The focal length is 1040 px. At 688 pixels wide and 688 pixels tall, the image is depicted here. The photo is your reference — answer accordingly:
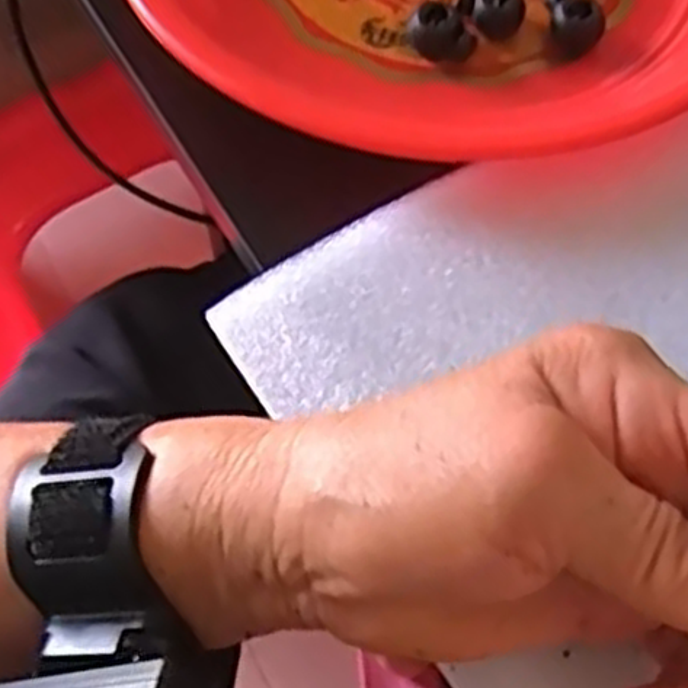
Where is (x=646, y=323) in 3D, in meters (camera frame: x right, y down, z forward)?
(0.089, -0.006, 0.301)

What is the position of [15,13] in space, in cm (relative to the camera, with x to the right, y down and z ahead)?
(-18.4, -18.4, 61.1)

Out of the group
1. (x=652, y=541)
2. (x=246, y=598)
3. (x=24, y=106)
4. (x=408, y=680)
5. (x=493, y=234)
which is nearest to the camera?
(x=652, y=541)

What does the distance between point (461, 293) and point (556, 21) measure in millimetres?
108

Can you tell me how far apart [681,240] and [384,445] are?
0.466ft

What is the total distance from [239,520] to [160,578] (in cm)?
2.6

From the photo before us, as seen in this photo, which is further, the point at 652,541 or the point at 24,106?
the point at 24,106

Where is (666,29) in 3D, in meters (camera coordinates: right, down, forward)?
(0.110, -0.105, 0.353)

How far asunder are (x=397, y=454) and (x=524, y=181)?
13.5 centimetres

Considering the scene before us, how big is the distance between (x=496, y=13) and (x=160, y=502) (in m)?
0.203

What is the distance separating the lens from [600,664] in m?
0.252

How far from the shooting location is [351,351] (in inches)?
11.66

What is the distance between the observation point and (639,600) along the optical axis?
209 mm

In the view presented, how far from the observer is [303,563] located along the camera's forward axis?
0.232 meters

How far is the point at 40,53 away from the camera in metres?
0.646

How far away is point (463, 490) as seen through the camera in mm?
205

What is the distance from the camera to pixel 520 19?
0.353 meters

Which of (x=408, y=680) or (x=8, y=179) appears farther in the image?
(x=408, y=680)

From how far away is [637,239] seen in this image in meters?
0.314

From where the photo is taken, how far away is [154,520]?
0.800ft

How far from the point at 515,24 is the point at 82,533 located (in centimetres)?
22.0

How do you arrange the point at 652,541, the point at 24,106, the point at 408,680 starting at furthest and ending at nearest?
1. the point at 408,680
2. the point at 24,106
3. the point at 652,541

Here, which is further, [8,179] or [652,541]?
[8,179]
